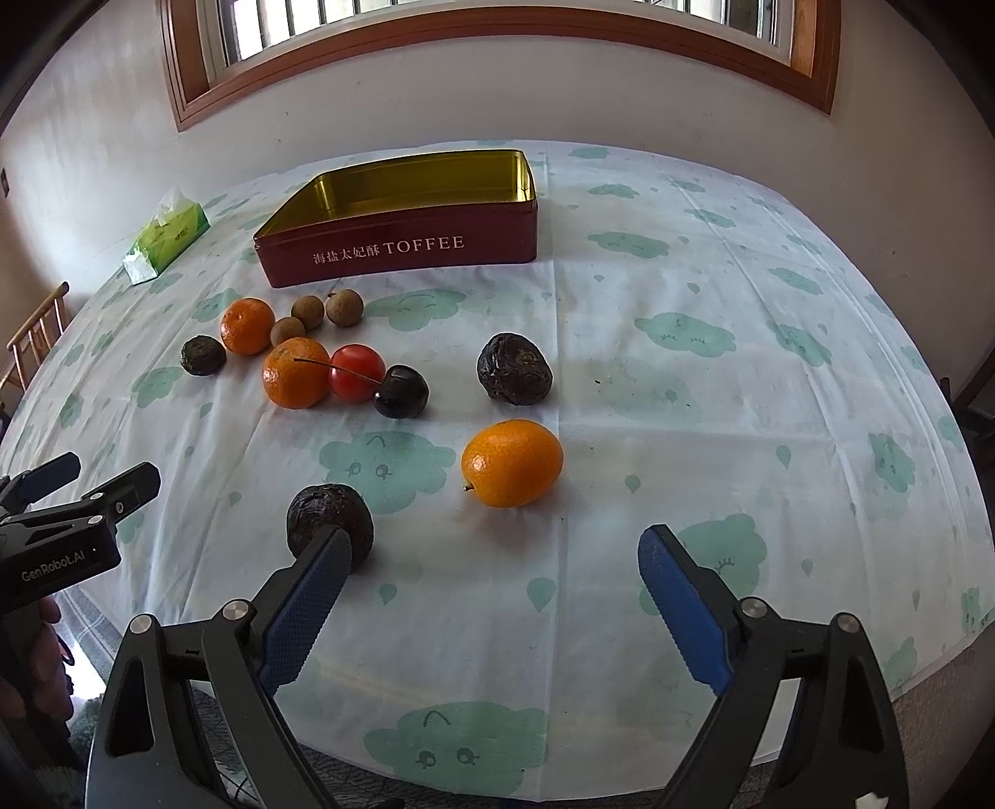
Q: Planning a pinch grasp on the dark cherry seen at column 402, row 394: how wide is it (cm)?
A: Roughly 2.4 centimetres.
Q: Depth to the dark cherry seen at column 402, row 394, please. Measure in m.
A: I'd estimate 0.179 metres.
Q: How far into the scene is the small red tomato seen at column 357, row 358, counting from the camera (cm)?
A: 18.6 centimetres from the camera.
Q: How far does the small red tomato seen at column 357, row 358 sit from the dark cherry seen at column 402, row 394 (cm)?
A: I'd say 3.4 centimetres.
